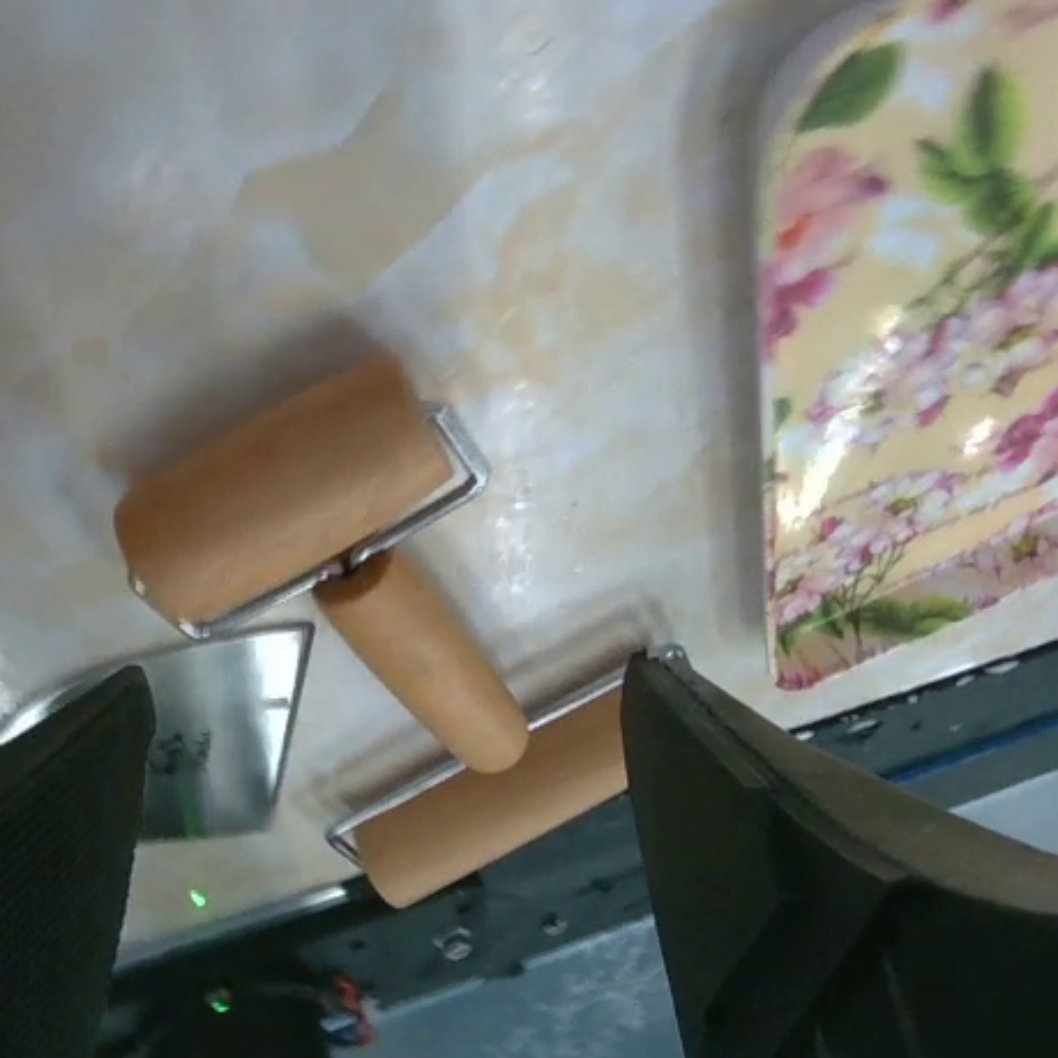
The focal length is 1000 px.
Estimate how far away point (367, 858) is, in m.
0.29
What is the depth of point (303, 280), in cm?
17.4
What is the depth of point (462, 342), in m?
0.20
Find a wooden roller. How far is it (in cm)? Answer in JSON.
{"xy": [388, 609], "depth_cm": 21.1}
